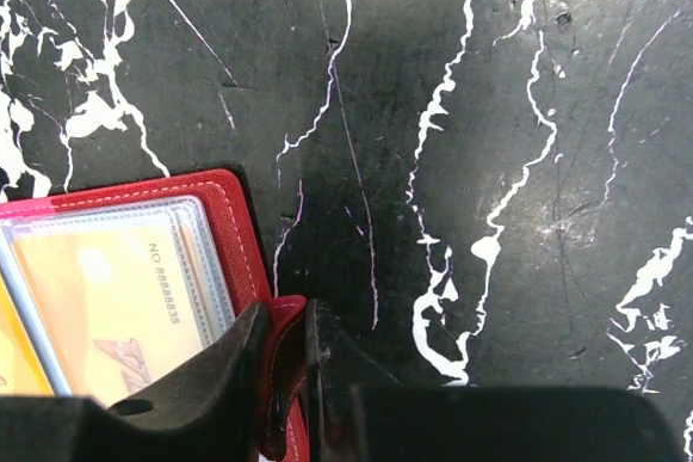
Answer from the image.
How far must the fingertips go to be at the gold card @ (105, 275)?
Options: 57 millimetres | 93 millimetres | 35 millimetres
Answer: 57 millimetres
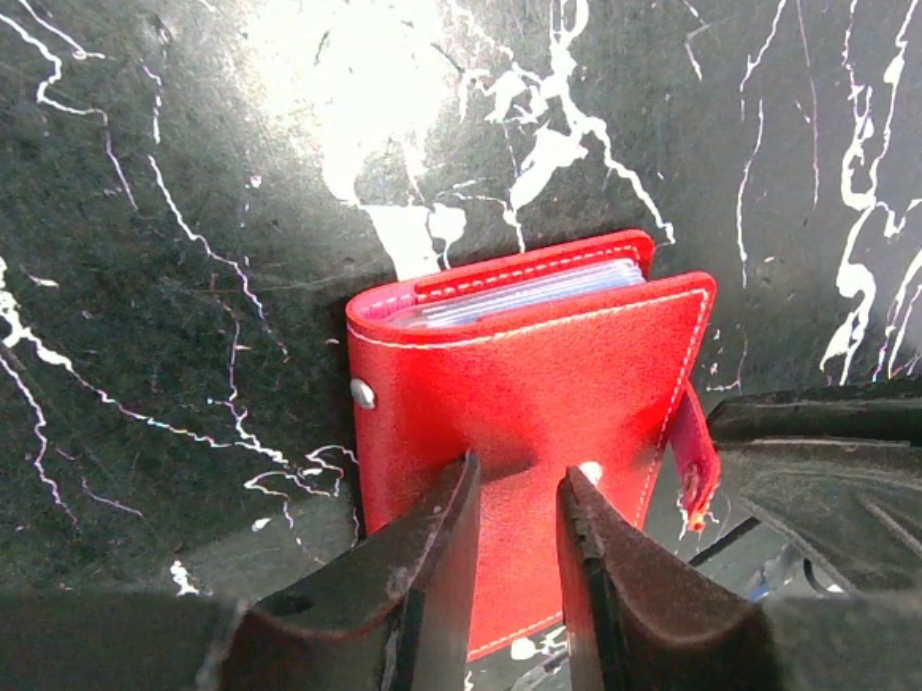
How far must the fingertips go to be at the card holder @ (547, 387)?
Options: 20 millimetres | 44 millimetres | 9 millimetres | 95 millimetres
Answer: 20 millimetres
